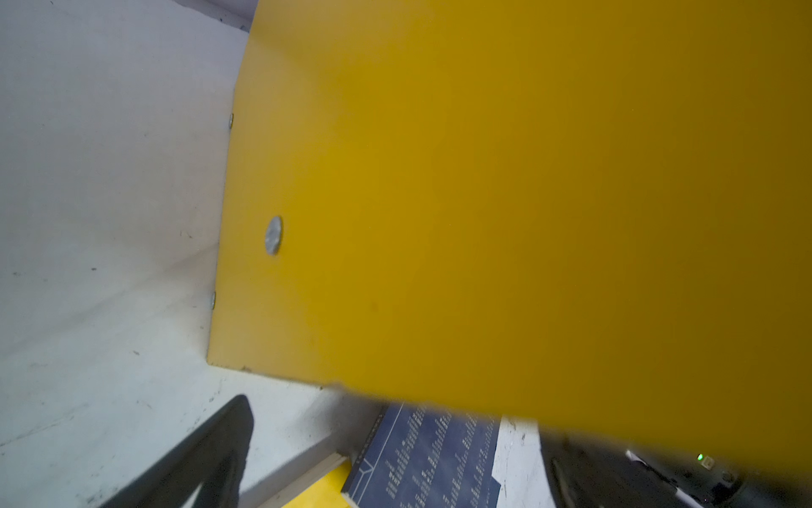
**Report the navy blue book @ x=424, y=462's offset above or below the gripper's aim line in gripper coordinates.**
14.5cm down

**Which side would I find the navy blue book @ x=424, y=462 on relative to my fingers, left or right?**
Right

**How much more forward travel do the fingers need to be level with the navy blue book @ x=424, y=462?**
6.5cm

